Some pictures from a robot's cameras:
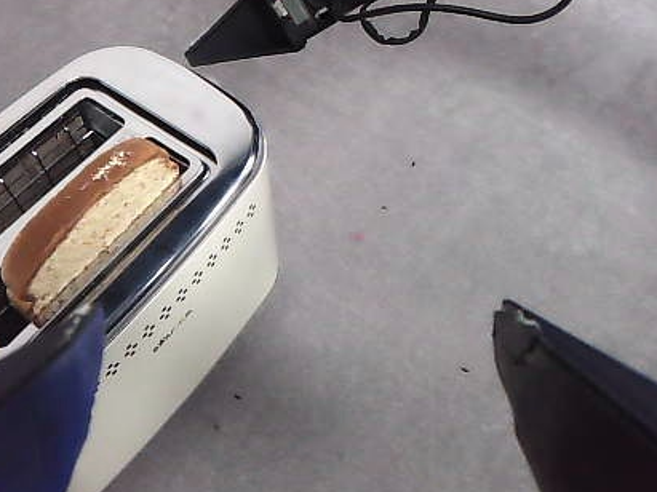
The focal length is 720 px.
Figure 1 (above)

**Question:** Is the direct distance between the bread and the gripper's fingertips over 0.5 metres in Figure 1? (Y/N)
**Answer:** N

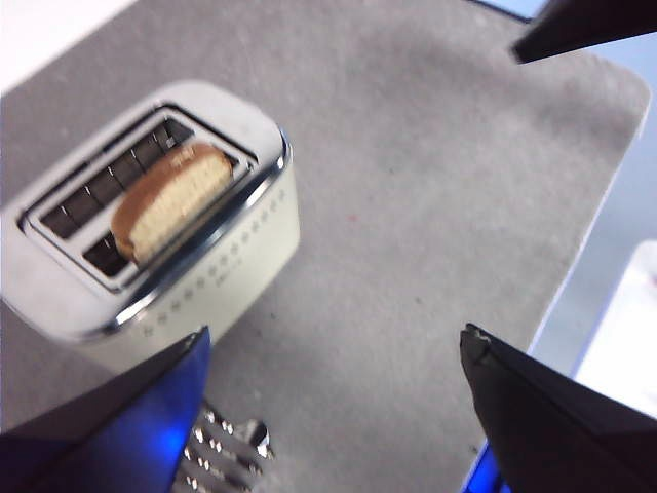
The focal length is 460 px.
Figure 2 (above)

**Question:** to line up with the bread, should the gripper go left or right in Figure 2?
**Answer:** Left

